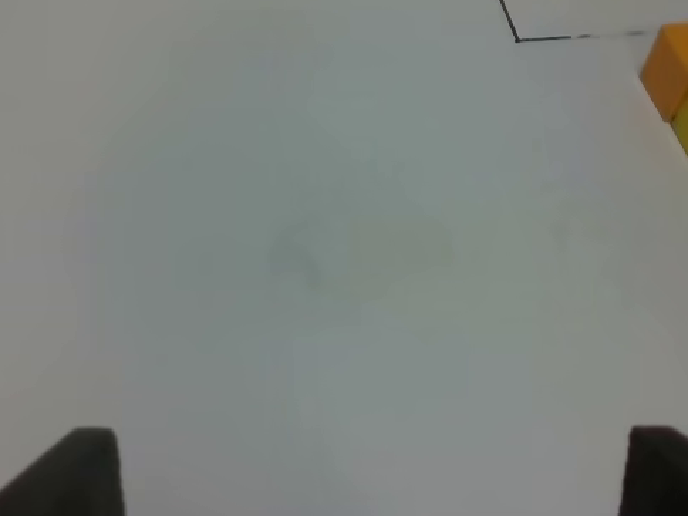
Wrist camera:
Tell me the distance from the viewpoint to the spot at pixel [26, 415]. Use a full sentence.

The distance between the lens and the spot at pixel [26, 415] is 383 mm.

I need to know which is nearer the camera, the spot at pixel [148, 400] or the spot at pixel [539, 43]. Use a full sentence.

Of the spot at pixel [148, 400] and the spot at pixel [539, 43], the lower depth value goes to the spot at pixel [148, 400].

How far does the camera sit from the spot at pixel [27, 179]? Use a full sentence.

The distance from the camera to the spot at pixel [27, 179] is 460 mm.

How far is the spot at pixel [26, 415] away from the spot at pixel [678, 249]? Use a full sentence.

The distance of the spot at pixel [26, 415] from the spot at pixel [678, 249] is about 326 mm.

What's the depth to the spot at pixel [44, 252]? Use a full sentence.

The z-distance from the camera to the spot at pixel [44, 252] is 434 mm.

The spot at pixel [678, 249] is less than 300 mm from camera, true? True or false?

False.

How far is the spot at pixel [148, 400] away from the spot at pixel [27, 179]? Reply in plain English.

Straight-line distance, the spot at pixel [148, 400] to the spot at pixel [27, 179]: 150 mm.

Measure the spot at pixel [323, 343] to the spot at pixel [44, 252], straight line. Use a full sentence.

The distance from the spot at pixel [323, 343] to the spot at pixel [44, 252] is 148 mm.

